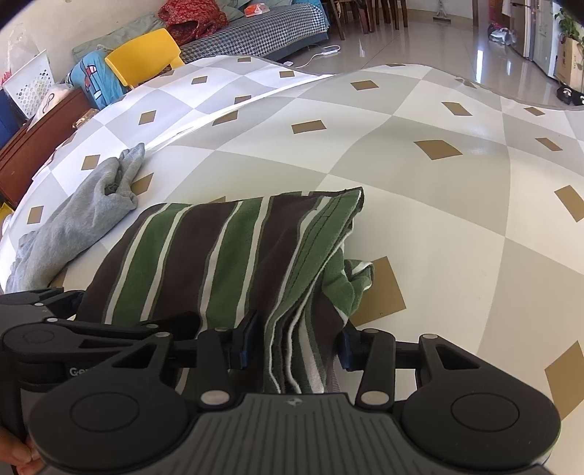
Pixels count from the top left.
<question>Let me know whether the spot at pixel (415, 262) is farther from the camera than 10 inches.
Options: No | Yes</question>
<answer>No</answer>
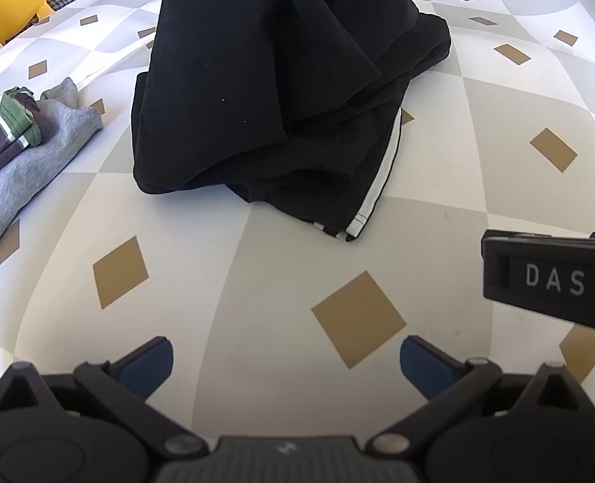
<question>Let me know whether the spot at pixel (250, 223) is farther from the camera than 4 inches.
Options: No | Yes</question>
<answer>Yes</answer>
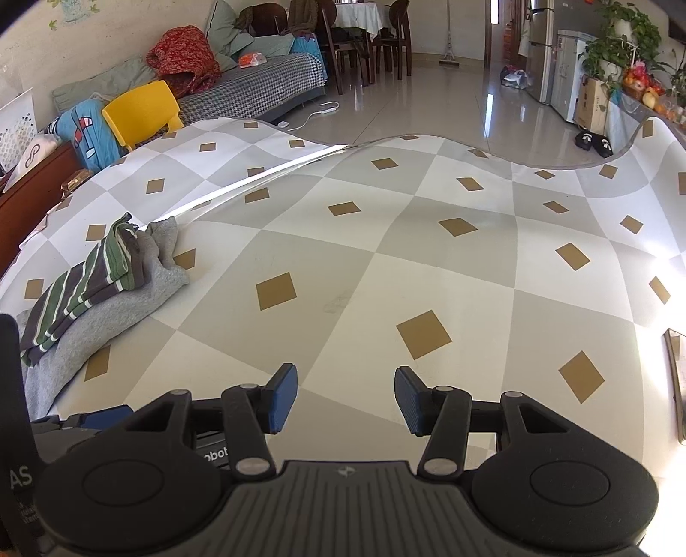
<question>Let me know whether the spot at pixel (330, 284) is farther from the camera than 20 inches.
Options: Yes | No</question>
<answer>No</answer>
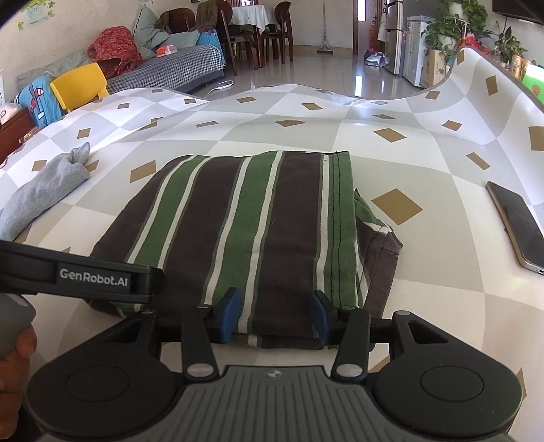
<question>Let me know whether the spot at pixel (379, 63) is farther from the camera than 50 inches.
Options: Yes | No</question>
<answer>Yes</answer>
